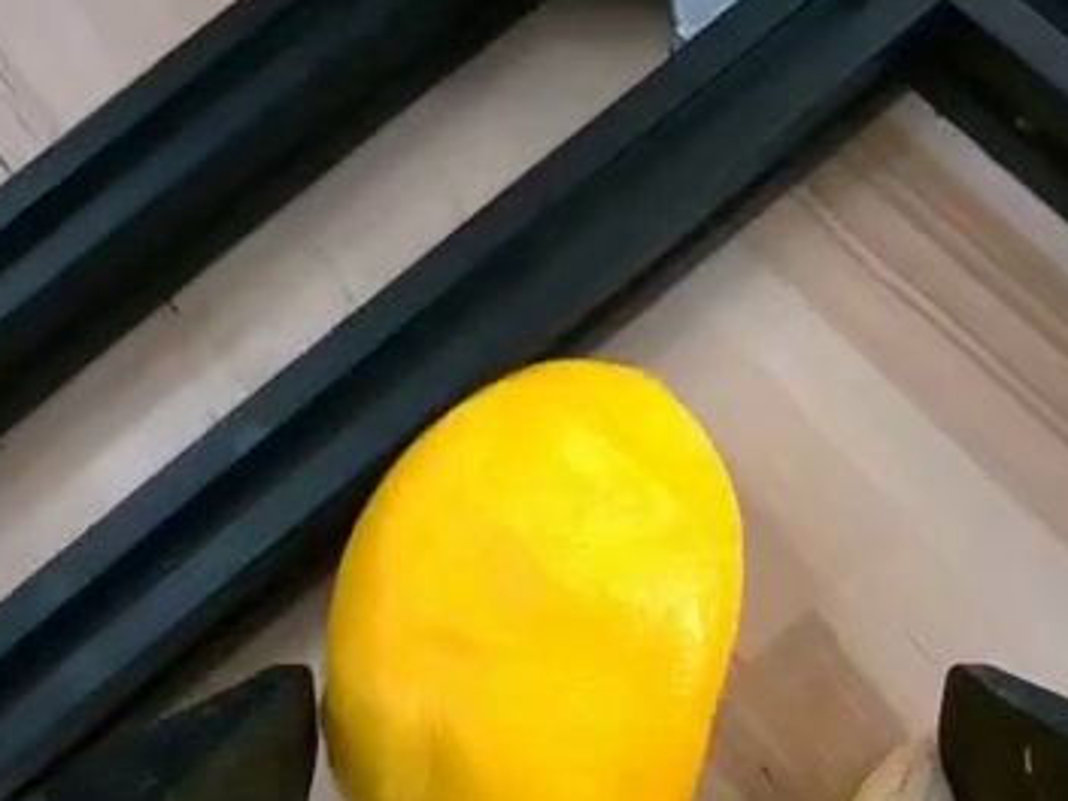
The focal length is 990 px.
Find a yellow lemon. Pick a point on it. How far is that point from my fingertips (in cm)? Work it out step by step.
Where the fingertips would meet: at (643, 717), depth ~ 11.0 cm
Yellow lemon: at (535, 602), depth ~ 10.1 cm
Ahead = object depth - fingertip depth = 10.1 - 11.0 = -0.9 cm
Right of the fingertips ~ -1.2 cm
Down from the fingertips ~ -1.3 cm
Distance = sqrt(ahead**2 + right**2 + down**2) = sqrt((-0.9)**2 + (-1.2)**2 + (-1.3)**2) = 2.0 cm
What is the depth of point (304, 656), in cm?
14.4
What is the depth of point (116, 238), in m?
0.142
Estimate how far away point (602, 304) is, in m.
0.139
